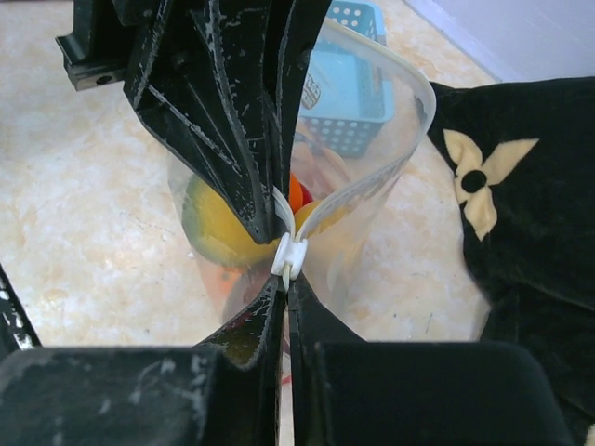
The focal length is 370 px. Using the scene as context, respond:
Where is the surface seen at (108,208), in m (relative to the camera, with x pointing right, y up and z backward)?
(-0.217, 0.020, -0.416)

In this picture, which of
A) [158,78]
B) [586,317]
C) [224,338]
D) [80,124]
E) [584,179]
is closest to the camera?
[224,338]

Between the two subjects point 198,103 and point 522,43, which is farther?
point 522,43

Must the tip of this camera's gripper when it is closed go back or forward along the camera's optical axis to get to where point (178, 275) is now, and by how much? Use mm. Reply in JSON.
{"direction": "forward", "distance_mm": 244}

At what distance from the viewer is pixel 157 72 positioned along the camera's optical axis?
0.128 metres

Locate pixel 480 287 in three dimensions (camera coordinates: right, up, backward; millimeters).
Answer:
(215, -72, -426)

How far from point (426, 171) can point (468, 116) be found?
3.28 inches

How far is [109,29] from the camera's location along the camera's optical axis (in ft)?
0.420

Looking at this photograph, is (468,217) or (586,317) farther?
(468,217)

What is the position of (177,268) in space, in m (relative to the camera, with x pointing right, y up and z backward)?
(-0.131, -0.047, -0.396)

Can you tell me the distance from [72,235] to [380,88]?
0.395 m

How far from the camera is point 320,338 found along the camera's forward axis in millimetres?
80

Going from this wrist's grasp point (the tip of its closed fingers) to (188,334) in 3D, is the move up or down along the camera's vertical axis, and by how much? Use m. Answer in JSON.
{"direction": "down", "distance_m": 0.090}

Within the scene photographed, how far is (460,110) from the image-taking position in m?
0.462

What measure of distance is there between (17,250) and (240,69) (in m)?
0.402

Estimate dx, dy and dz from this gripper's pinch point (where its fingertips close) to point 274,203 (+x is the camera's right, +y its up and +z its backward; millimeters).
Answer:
(-6, 29, -5)

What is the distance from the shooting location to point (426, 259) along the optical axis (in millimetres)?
433

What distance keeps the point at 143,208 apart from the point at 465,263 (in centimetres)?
38.6

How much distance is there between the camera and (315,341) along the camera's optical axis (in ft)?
0.254

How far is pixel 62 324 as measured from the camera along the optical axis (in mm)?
360

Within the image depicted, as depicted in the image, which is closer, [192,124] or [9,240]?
[192,124]

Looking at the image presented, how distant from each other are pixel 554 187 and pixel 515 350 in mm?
395

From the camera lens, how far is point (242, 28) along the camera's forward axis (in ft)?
0.328

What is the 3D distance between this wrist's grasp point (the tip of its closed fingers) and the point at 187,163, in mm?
67

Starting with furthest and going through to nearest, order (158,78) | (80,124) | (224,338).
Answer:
(80,124) > (158,78) > (224,338)

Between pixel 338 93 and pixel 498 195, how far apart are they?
254mm

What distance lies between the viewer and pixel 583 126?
34.6 cm
